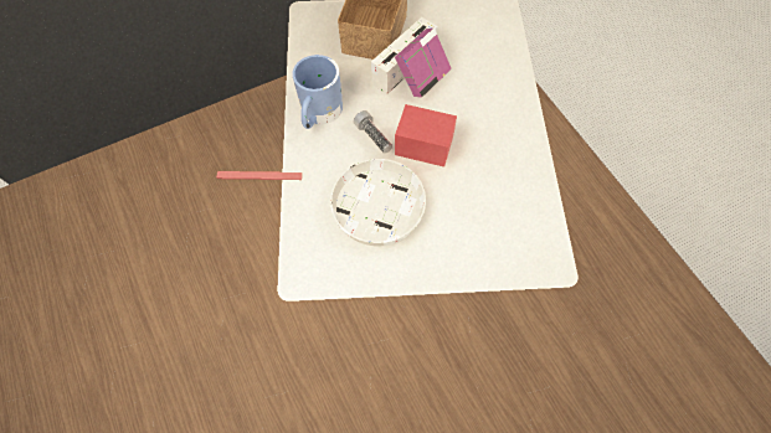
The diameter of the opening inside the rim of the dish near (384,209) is 14.1 centimetres.
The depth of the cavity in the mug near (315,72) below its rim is 8.1 centimetres.
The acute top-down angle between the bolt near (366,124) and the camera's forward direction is 34°.
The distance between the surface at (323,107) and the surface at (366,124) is 7.5 centimetres.
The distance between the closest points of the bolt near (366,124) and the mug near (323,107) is 3.3 centimetres.
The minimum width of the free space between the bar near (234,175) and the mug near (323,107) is 7.1 centimetres.
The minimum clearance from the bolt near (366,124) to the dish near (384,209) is 1.9 centimetres.
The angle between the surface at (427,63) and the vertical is 35°.
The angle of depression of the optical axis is 63°.
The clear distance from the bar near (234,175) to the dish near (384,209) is 6.2 centimetres.
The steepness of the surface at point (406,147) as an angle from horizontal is 90°.
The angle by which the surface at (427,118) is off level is 0°.
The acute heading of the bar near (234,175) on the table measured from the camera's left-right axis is 1°.
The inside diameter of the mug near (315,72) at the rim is 6.6 centimetres.
